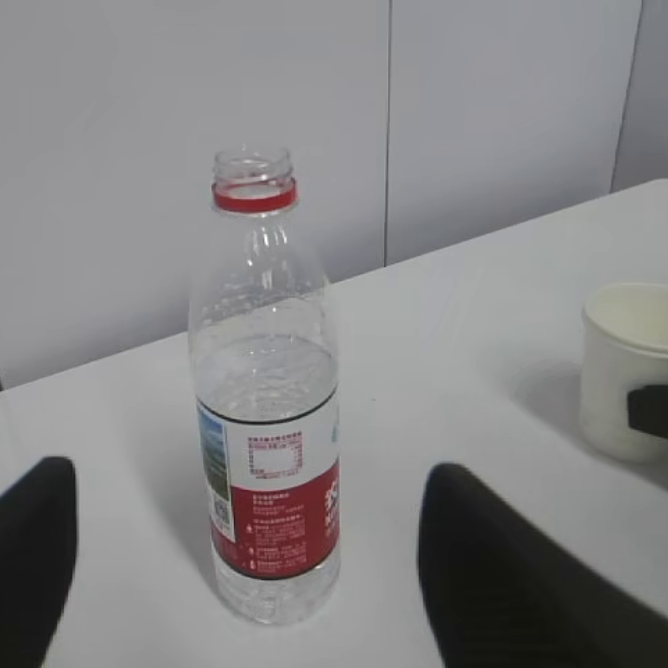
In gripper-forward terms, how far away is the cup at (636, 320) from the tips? 25.7 cm
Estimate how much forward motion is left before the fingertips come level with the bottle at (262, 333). 12.9 cm
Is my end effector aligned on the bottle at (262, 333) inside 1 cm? No
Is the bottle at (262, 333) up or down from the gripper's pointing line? Down
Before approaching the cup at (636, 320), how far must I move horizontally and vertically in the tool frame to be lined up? 21.6 cm to the right, then 7.0 cm down
